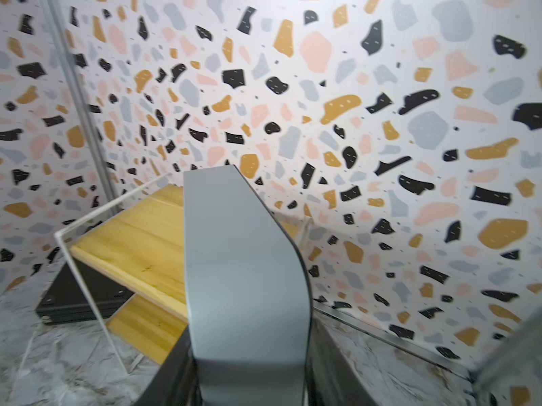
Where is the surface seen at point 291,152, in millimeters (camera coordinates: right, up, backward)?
(44, 106, -514)

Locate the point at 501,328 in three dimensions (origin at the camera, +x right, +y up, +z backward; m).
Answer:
(0.474, -0.243, -0.506)

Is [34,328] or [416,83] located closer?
[416,83]

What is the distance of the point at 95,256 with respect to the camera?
0.285 meters

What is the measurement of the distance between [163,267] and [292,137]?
35.1 cm

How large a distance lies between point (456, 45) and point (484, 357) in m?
0.613

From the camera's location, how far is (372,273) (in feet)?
1.873

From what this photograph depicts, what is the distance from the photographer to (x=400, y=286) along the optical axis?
55.8cm

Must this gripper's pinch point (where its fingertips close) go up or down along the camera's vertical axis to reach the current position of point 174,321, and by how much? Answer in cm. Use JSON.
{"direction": "down", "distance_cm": 15.1}

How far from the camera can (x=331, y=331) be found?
23.31 inches

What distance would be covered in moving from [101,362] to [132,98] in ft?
2.028

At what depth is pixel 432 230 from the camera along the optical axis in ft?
1.557

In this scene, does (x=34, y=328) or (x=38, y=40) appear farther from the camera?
(x=38, y=40)

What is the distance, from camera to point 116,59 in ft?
1.890

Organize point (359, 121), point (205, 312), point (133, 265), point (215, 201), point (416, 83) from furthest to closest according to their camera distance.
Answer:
point (359, 121)
point (416, 83)
point (133, 265)
point (215, 201)
point (205, 312)

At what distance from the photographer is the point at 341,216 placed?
538 millimetres

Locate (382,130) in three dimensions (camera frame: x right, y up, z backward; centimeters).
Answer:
(20.1, 12.4, -43.0)

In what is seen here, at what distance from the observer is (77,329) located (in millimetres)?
523

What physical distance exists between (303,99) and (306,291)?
0.441m

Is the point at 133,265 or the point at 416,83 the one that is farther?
the point at 416,83

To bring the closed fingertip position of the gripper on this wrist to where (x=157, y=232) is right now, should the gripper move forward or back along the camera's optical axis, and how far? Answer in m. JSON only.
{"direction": "forward", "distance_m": 0.239}

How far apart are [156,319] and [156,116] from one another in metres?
0.484

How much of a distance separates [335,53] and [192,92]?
33.3 cm

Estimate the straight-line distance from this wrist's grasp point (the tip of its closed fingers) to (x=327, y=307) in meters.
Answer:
0.629

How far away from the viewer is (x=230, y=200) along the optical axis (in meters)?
0.125

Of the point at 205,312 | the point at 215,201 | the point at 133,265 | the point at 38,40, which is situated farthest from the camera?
the point at 38,40

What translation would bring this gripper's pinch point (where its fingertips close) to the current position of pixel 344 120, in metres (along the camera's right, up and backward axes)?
(0.144, 0.197, -0.350)
